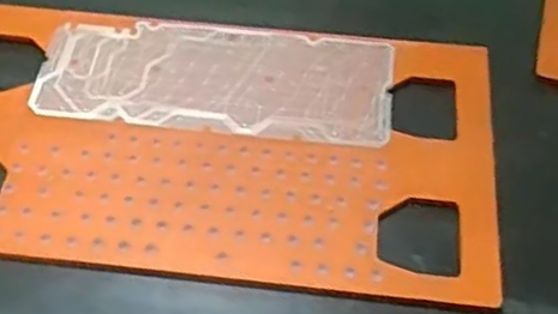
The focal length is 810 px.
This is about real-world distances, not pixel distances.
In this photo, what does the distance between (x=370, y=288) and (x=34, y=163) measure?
0.26 metres

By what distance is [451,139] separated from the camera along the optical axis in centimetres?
62.2

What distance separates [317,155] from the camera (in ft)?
1.99

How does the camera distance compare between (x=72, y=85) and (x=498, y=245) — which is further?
(x=72, y=85)

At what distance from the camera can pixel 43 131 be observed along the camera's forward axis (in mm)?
618

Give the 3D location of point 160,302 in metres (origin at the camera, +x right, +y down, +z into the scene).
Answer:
(-0.080, 0.098, 0.543)

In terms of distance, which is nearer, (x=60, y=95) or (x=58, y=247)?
(x=58, y=247)

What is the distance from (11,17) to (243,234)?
28.3 cm

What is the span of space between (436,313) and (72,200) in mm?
267

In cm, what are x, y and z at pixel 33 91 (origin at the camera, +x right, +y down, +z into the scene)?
(-19.6, -5.2, 63.7)

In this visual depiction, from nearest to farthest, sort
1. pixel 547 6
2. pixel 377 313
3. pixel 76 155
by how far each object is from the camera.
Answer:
pixel 377 313 < pixel 76 155 < pixel 547 6

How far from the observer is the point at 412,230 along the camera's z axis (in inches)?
23.06

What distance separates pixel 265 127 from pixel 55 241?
0.582 feet

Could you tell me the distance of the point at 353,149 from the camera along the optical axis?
61.3cm

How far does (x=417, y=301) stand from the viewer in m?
0.55

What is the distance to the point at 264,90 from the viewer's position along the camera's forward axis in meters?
0.64

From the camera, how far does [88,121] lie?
2.029ft

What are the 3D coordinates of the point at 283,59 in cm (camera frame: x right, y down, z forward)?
(0.4, -7.9, 65.7)

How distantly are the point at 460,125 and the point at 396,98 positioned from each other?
5.3 cm

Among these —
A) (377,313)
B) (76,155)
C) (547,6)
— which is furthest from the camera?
(547,6)

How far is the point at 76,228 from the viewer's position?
0.57 m

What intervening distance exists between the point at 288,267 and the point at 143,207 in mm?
114
